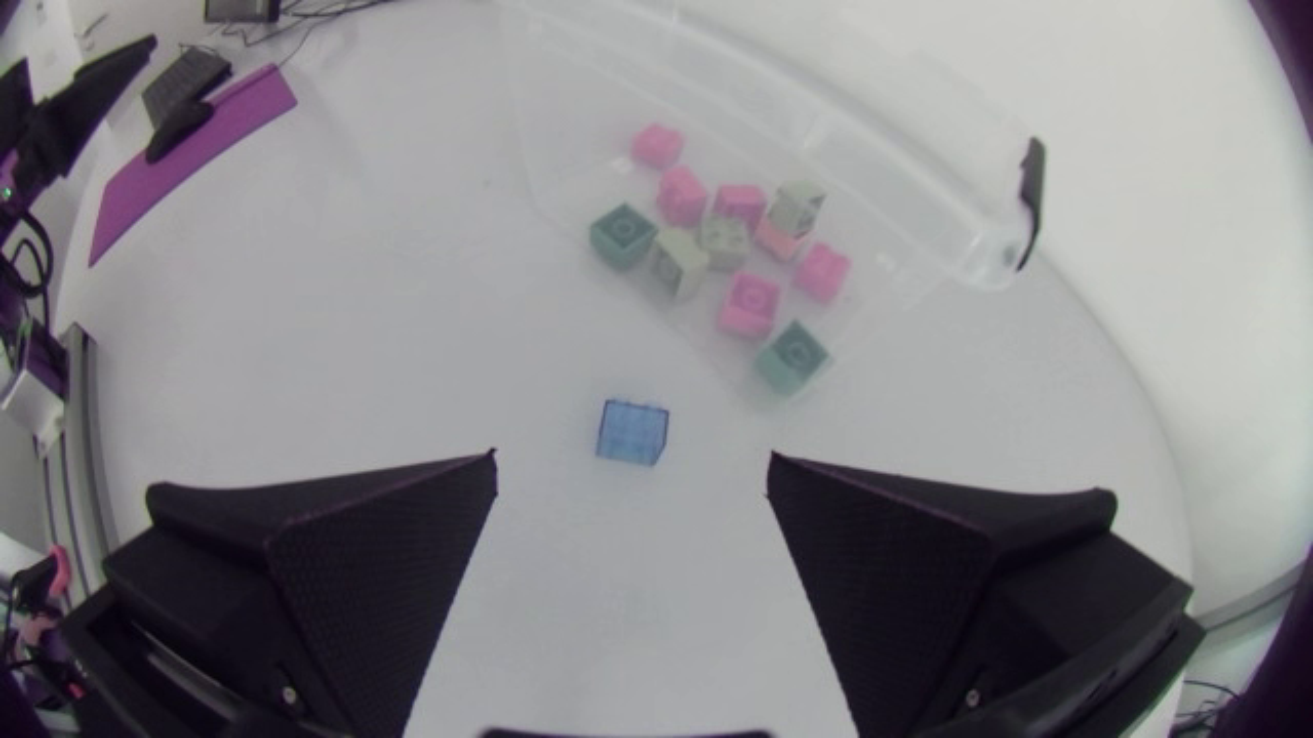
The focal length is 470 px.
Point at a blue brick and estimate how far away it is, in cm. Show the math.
Position in the image: (630, 433)
Endpoints: (602, 427), (666, 439)
Size in pixels = sqrt((666 - 602)^2 + (439 - 427)^2) = 65 px
Physical size: about 3.1 cm
Distance = focal length * physical size / size in pixels = 470 * 3.1 / 65 = 22.4 cm
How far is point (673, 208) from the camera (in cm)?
21.4
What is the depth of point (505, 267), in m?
0.294
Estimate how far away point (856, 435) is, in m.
0.263
